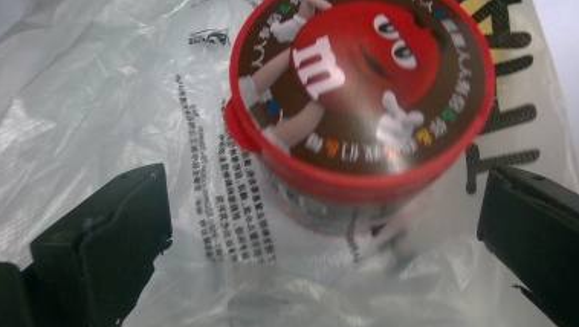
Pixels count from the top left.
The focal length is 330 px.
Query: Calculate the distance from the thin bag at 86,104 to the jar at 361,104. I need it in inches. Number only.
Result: 4.1
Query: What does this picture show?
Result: A round tub with a cartoon character on its lid sits on a printed plastic bag, between two black gripper fingers.
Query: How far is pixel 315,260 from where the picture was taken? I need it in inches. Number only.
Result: 5.3
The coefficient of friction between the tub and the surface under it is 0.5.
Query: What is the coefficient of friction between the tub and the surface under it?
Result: It is 0.5.
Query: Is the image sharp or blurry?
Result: It is somewhat blurry, especially around the tub.
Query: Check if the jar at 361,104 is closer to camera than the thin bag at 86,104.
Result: yep
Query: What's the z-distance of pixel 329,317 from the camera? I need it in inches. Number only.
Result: 5.0
